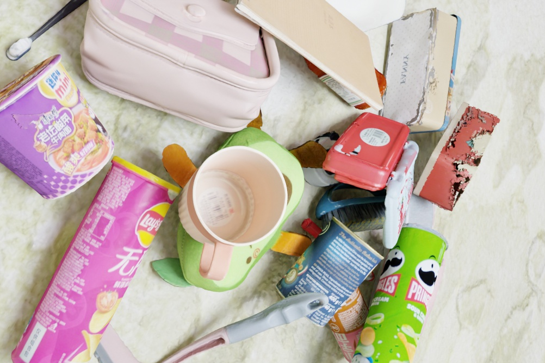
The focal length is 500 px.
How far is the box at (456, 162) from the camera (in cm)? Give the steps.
Edge pixels: (480, 109), (433, 203)
True size parallel to the image plane: about 15.3 cm
Size in pixels = sqrt((480 - 433)^2 + (203 - 109)^2) = 105 px
Distance = focal length * true size / size in pixels = 500 * 15.3 / 105 = 72.9 cm
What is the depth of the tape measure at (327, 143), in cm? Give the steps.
Edge pixels: (324, 133), (323, 187)
True size parallel to the image plane: about 7.2 cm
Size in pixels = sqrt((324 - 323)^2 + (187 - 133)^2) = 54 px
Distance = focal length * true size / size in pixels = 500 * 7.2 / 54 = 66.7 cm
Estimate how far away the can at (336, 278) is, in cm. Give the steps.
Edge pixels: (369, 246), (307, 317)
True size parallel to the image plane: about 11.2 cm
Size in pixels = sqrt((369 - 307)^2 + (317 - 246)^2) = 94 px
Distance = focal length * true size / size in pixels = 500 * 11.2 / 94 = 59.6 cm
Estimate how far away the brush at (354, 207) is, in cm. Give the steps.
Edge pixels: (315, 207), (385, 219)
True size parallel to the image plane: about 9.7 cm
Size in pixels = sqrt((385 - 315)^2 + (219 - 207)^2) = 71 px
Distance = focal length * true size / size in pixels = 500 * 9.7 / 71 = 68.3 cm
